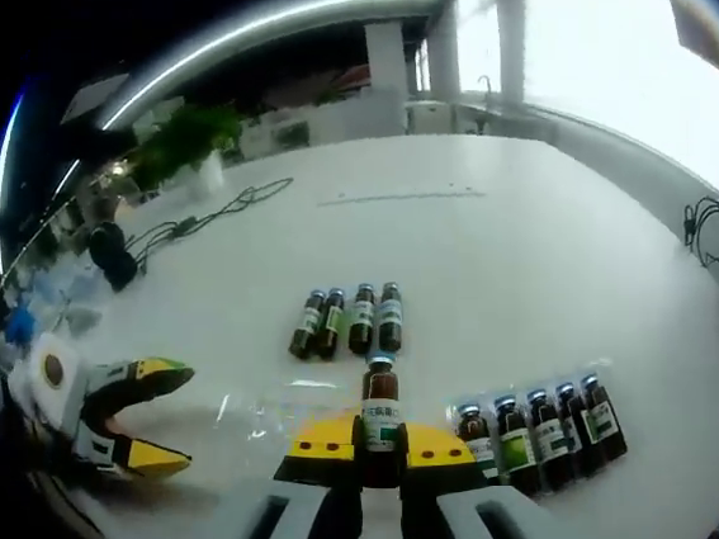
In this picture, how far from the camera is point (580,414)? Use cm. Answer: 10.7
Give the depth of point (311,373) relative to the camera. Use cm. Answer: 19.9
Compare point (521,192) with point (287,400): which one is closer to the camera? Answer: point (287,400)
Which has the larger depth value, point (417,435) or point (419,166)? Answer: point (419,166)
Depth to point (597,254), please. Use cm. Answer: 24.8
